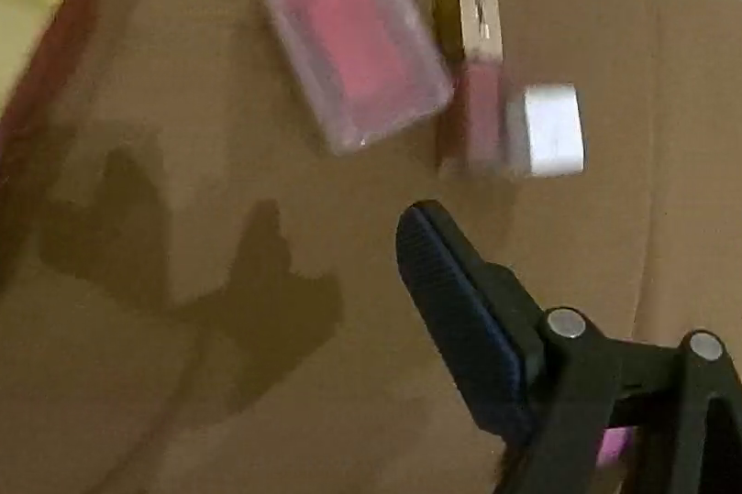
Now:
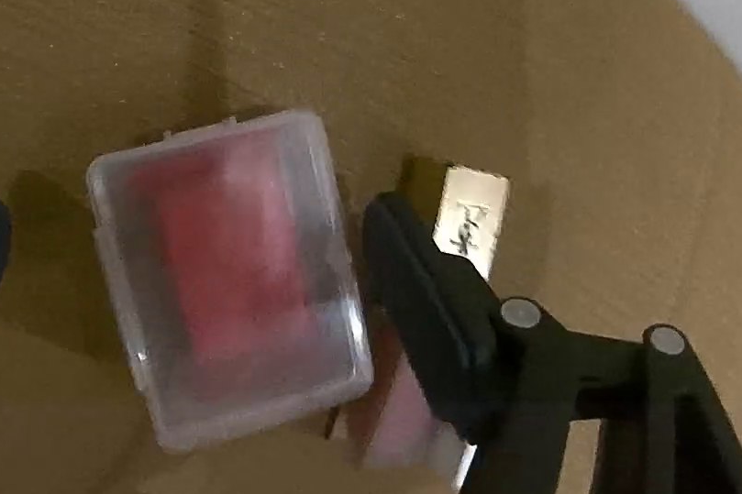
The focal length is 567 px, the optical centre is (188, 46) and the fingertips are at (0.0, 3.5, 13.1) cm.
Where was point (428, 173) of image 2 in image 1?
out of view
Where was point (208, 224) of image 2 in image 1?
[338, 14]
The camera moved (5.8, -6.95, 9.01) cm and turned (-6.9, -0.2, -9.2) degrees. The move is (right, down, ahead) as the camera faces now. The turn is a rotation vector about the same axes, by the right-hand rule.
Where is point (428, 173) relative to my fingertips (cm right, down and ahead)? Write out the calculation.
Match in image 1: out of view, so can't triangulate
Depth by eye ≈ 14.3 cm
Right of the camera ≈ 6.6 cm
Down from the camera ≈ 3.5 cm
From the fingertips = (right, down, depth) - fingertips = (6.6, 3.5, 14.3) - (0.0, 3.5, 13.1) = (6.6, 0.0, 1.2) cm
Between the fingers? no
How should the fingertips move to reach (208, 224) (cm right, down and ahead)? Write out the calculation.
Match in image 1: (338, 14)
Lens distortion: small
With the camera's turn undone = (338, 14) rotated by (6.9, 0.2, 9.2) degrees = (351, -30)
Disparity in y = -30 - 224 = -254 px
Pixels from centre = -30 - 46 = -76 px
Depth = (focal length * move down - pixels from centre * move ahead) / disparity = (567 * (-6.95) - (-76) * 9.01) / (-254) = (-3940.65 - (-684.76)) / (-254) = -3255.89 / (-254) = 12.8 cm
Right of the camera ≈ 0.4 cm
Down from the camera ≈ 4.2 cm
From the fingertips = (right, down, depth) - fingertips = (0.4, 4.2, 12.8) - (0.0, 3.5, 13.1) = (0.4, 0.7, -0.3) cm
Between the fingers? yes
